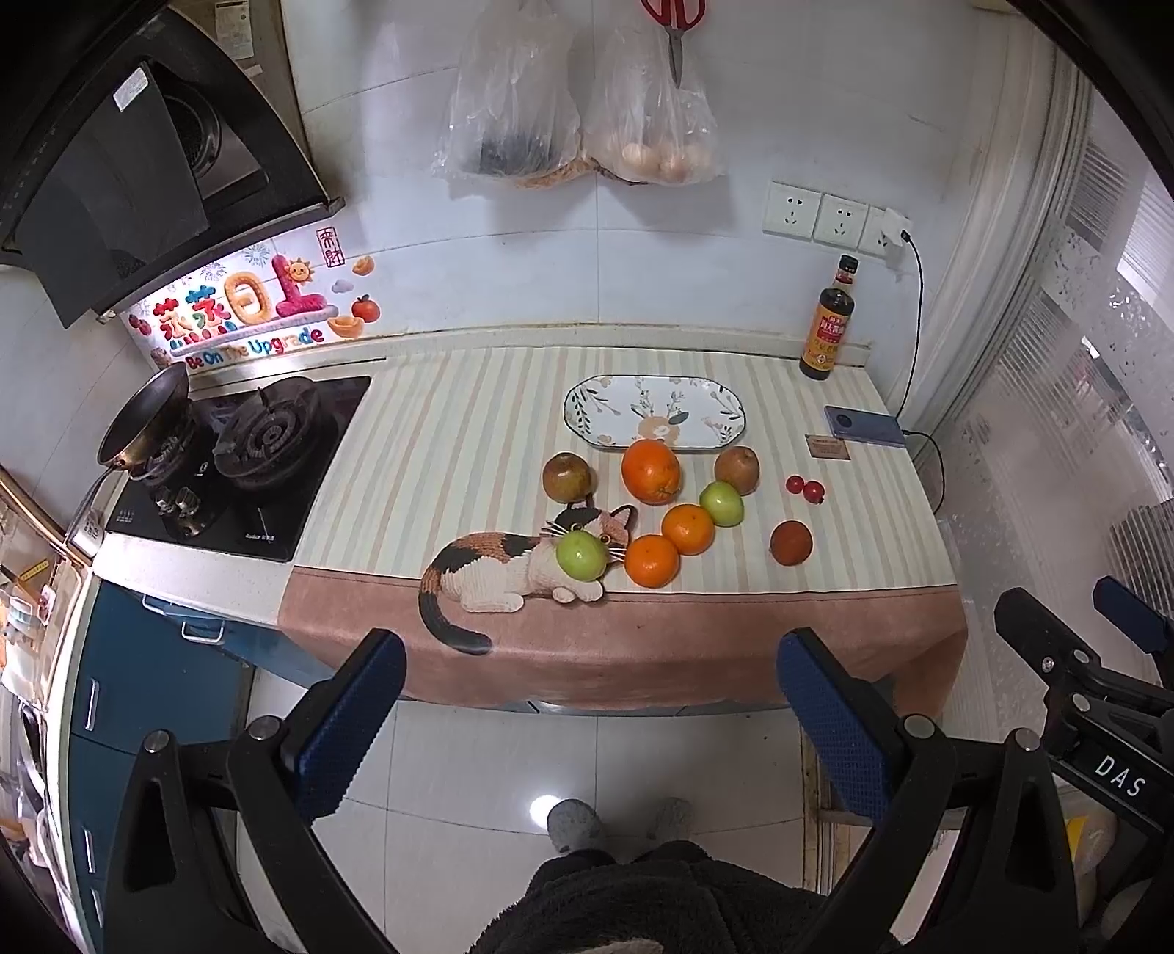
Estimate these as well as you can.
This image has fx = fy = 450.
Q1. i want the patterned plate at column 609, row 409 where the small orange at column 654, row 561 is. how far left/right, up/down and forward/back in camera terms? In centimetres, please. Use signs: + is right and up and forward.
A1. [4.3, -21.2, -18.8]

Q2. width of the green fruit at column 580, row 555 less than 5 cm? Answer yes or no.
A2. No.

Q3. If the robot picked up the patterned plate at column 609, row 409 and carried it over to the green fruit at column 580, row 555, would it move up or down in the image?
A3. down

